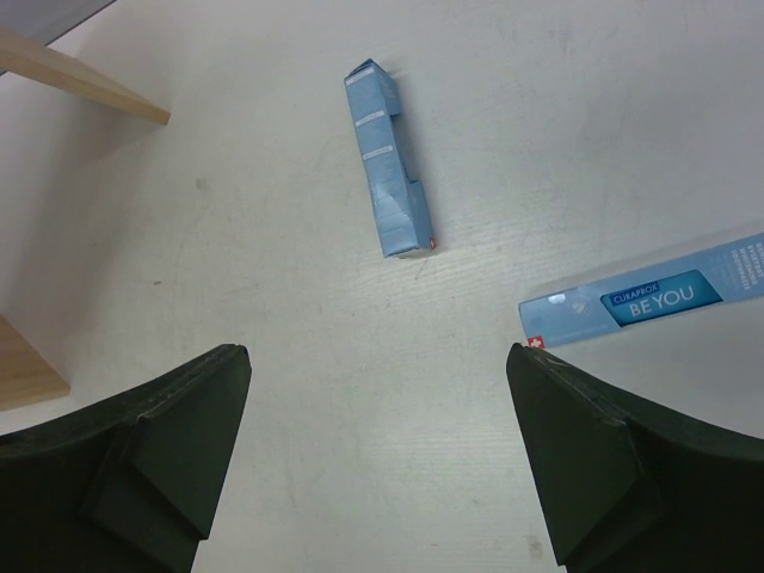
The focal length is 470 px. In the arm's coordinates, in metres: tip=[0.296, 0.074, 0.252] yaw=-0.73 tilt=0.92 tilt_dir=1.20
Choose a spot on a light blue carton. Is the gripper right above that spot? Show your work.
Light blue carton: pixel (399, 203)
Going straight down, the gripper lands at: (504, 300)
Offset right in the picture ~ -0.077 m
Offset up in the picture ~ 0.077 m
Picture right, in the arm's axes = (cos(yaw), sin(yaw)) = (cos(-0.73), sin(-0.73)) = (0.745, -0.667)
Picture up, in the arm's axes = (-sin(yaw), cos(yaw)) = (0.667, 0.745)
Move = offset right * picture right + offset up * picture up = -0.077 * (0.745, -0.667) + 0.077 * (0.667, 0.745) = (-0.006, 0.109) m
Target = tip + move = (0.296, 0.074) + (-0.006, 0.109) = (0.290, 0.183) m
Distance to move = sqrt((-0.006)**2 + 0.109**2) = 0.109 m
Lined up (within 0.02 m)? 0.109 >= 0.02, so no
